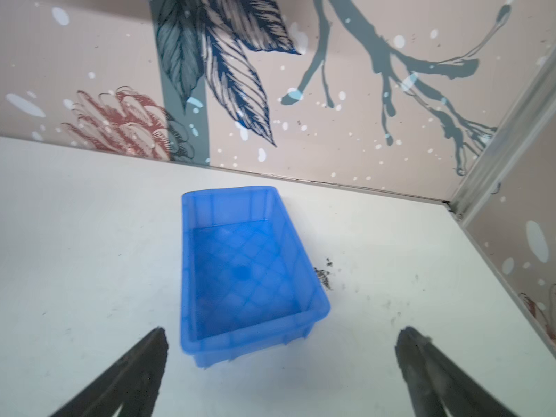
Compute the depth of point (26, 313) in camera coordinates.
about 0.244 m

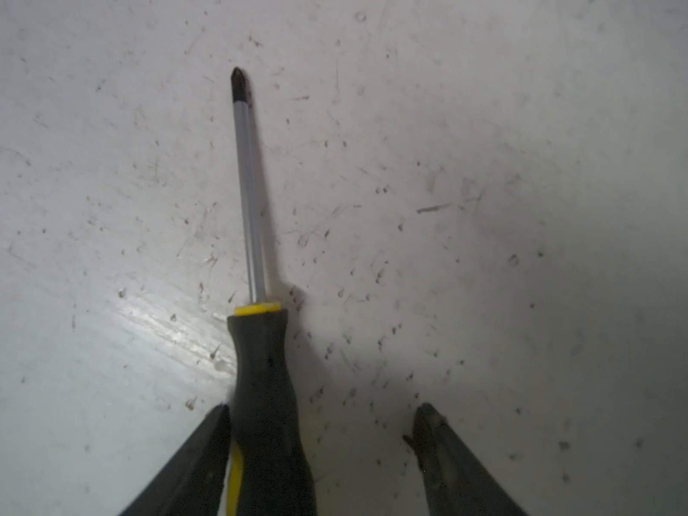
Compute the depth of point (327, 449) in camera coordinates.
about 0.098 m

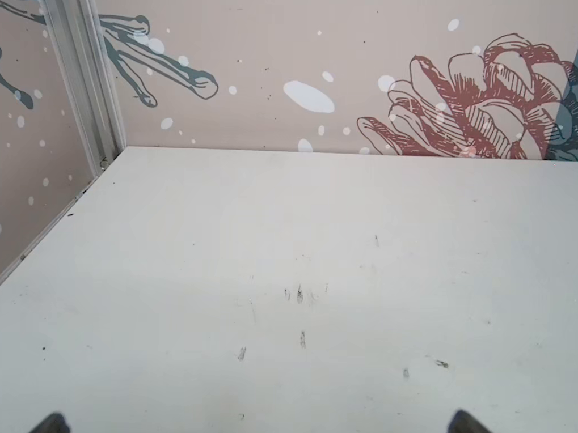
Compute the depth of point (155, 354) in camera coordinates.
about 0.240 m

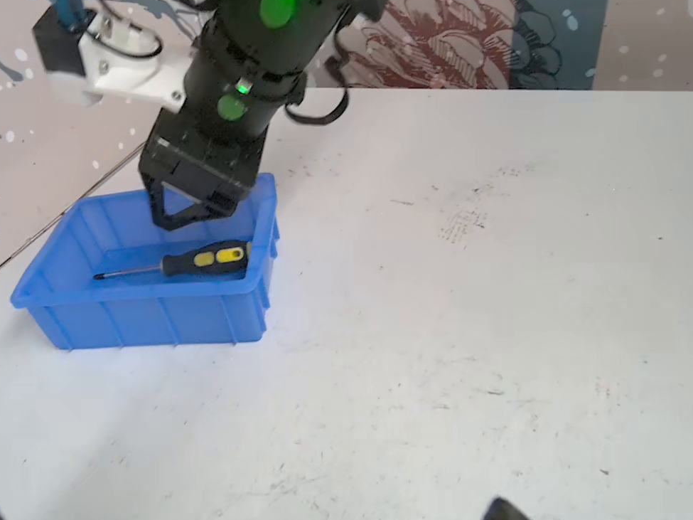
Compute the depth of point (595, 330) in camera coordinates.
about 0.339 m

